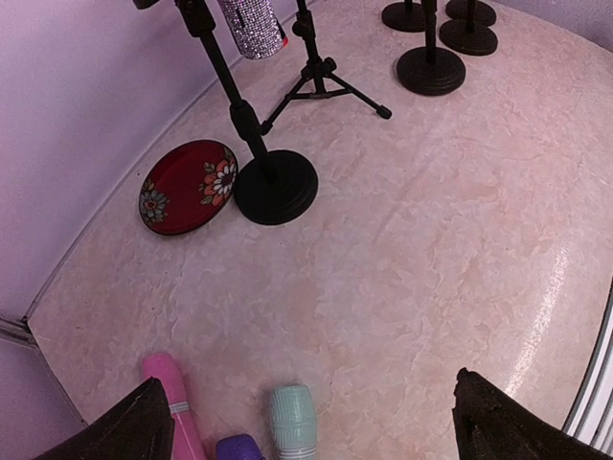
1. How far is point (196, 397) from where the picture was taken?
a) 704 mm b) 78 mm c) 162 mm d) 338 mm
d)
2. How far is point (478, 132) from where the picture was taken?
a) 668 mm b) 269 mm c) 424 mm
c)
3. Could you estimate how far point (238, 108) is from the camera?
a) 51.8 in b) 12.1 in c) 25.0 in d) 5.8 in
b)
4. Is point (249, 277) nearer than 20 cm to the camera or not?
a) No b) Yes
a)
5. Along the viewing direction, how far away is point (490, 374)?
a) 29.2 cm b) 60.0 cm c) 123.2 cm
a)
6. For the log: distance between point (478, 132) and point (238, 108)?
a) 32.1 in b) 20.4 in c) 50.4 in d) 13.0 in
d)
